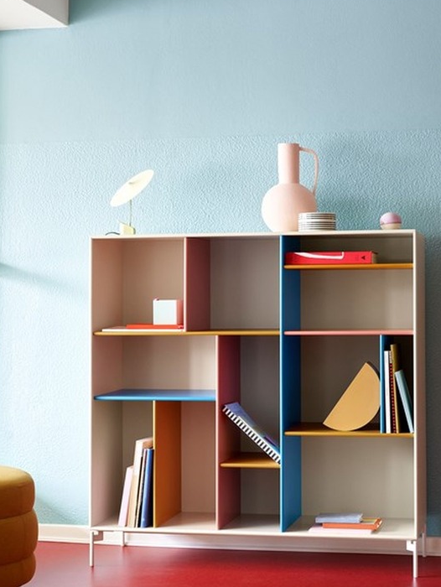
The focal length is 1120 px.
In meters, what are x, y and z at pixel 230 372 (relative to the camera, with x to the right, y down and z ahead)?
(0.05, 0.38, 5.36)

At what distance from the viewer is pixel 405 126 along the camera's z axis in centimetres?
540

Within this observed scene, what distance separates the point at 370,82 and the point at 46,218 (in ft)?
5.96

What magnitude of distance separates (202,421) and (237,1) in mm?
2109

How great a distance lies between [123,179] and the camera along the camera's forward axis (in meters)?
5.77

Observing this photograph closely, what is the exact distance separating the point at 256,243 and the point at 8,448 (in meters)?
1.72

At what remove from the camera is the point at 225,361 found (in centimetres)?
526

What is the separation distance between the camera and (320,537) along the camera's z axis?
17.2 feet

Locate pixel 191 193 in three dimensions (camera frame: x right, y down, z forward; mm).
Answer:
(-146, -506, 5674)

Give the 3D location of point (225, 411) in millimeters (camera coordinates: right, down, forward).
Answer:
(25, 542, 5170)

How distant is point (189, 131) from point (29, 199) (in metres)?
0.94

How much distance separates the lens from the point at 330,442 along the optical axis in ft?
17.9

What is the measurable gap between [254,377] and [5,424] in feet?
4.54

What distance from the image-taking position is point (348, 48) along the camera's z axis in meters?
5.48

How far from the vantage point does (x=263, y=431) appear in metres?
5.42

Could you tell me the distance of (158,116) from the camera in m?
5.72

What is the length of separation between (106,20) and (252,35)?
78cm

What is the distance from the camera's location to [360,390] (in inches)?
199
